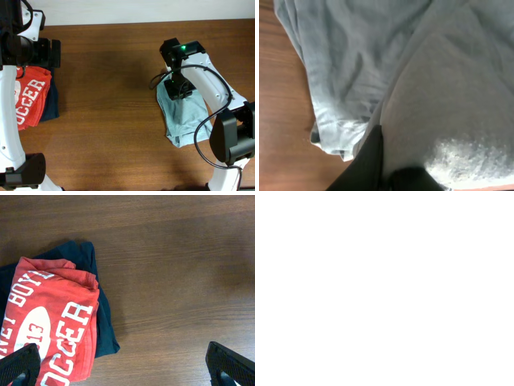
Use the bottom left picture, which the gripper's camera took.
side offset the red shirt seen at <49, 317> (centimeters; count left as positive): 14.1
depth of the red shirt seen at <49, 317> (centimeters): 32.5
